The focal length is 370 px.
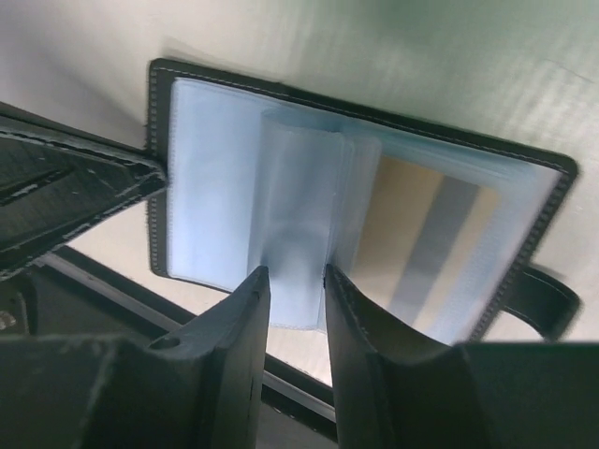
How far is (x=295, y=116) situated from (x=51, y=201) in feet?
0.323

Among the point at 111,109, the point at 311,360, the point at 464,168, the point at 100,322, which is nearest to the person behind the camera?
the point at 464,168

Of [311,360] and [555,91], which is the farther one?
[311,360]

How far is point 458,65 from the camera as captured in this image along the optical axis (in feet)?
0.383

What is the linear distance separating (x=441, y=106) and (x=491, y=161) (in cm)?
2.5

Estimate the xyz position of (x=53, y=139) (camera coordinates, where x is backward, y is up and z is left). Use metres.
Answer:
(-0.130, 0.032, 0.088)

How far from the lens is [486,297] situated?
0.472ft

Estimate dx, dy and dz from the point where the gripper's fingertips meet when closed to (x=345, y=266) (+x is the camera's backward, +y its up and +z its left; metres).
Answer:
(0.000, 0.003, -0.020)

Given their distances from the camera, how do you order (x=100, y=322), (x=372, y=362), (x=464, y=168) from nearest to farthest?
(x=372, y=362)
(x=464, y=168)
(x=100, y=322)

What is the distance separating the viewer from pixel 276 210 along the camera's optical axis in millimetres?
142

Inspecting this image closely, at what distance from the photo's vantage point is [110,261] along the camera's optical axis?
219 millimetres

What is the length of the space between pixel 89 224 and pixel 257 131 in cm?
7.7

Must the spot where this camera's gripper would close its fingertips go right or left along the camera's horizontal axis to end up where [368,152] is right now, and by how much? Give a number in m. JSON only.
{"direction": "right", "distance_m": 0.025}

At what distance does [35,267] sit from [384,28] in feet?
0.860

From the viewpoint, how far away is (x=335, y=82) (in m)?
0.132

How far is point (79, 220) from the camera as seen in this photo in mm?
146

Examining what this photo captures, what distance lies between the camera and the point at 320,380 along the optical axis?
0.664 ft

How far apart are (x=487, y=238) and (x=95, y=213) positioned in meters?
0.153

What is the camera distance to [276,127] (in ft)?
0.436

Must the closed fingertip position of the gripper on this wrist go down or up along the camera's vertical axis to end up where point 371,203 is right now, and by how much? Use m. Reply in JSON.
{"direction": "up", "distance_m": 0.027}

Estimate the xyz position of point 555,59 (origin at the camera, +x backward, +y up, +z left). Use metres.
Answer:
(-0.108, 0.051, -0.076)

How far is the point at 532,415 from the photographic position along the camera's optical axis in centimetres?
3.0

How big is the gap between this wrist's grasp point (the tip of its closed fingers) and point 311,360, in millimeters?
73

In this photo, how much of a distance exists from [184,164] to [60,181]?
0.047 m

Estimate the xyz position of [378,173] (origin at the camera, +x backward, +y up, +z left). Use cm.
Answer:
(-13.3, 2.0, -2.8)

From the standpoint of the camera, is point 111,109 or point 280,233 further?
point 111,109

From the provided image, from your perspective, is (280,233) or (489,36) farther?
(280,233)
